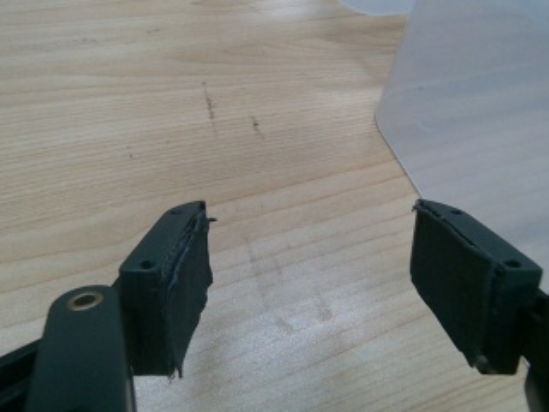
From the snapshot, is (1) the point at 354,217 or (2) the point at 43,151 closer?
(1) the point at 354,217

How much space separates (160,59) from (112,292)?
23.2 cm

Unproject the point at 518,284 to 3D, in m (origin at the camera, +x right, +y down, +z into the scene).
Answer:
(0.045, 0.014, 0.069)

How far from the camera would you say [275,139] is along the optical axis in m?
0.202

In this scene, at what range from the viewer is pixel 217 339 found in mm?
153

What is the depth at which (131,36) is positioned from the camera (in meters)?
0.283

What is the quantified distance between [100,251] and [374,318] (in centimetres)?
13.5

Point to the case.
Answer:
[527, 112]

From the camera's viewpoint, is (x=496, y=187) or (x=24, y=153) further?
(x=24, y=153)

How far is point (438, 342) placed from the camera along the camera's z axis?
136mm

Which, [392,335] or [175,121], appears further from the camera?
[175,121]

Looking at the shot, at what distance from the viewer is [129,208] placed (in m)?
0.197

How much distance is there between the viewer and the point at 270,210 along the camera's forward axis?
7.06 inches

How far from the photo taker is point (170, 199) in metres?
0.194

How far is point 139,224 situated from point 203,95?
3.63 inches

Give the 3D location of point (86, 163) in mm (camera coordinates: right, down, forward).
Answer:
(-112, -25, 221)

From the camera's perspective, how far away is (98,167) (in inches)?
8.55
